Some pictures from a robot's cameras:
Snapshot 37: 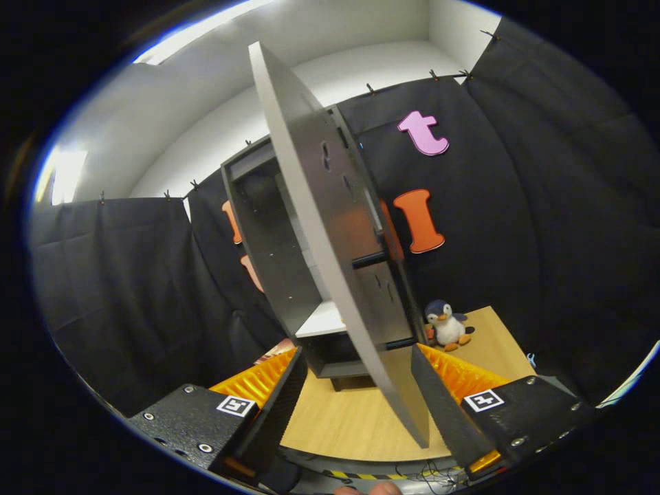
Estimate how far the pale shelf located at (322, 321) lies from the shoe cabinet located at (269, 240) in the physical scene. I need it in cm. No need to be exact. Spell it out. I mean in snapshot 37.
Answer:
Thirty-three centimetres.
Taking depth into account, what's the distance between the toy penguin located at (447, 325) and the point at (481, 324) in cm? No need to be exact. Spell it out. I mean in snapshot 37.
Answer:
Seventeen centimetres.
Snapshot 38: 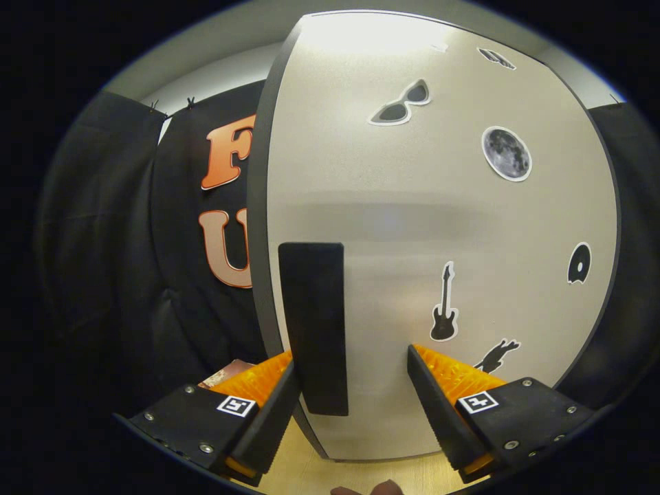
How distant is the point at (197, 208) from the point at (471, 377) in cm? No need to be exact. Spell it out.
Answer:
Ninety-seven centimetres.
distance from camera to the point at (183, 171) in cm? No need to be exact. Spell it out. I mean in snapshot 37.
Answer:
One hundred forty-six centimetres.
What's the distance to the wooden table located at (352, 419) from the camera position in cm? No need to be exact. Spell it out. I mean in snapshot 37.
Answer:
Forty-seven centimetres.
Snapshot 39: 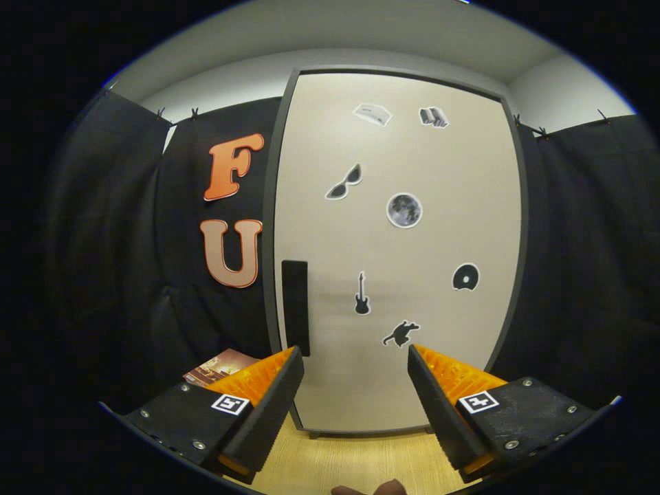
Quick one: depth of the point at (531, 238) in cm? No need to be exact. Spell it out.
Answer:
Seventy-eight centimetres.
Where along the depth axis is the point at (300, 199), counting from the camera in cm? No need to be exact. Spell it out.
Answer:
Twenty-eight centimetres.
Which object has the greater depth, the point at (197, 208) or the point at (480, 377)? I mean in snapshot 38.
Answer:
The point at (197, 208).
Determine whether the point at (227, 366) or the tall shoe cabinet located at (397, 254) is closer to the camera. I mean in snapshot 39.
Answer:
The tall shoe cabinet located at (397, 254).
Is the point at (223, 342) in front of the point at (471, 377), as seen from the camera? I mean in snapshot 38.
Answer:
No.
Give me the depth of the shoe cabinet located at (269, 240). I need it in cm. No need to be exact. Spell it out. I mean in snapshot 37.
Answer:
Seventy centimetres.
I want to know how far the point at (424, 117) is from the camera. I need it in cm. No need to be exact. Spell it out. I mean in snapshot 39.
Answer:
Twenty-five centimetres.
